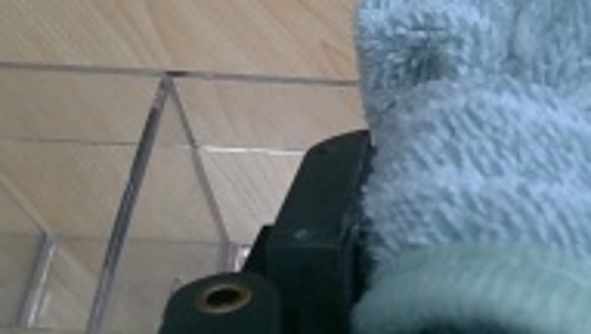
Estimate how far from the lens point 527,286 is. In inches, please.
Answer: 2.5 inches
Which of these two is further from the camera: point 564,202, point 289,26?
Answer: point 289,26
How far away does point 307,1 sit from the point where this was shot, in inches?
Answer: 15.0 inches
between point 10,187 and point 558,156 which is further from camera
Answer: point 10,187
What's the range from the camera to point 570,221, in inches?
Answer: 2.6 inches
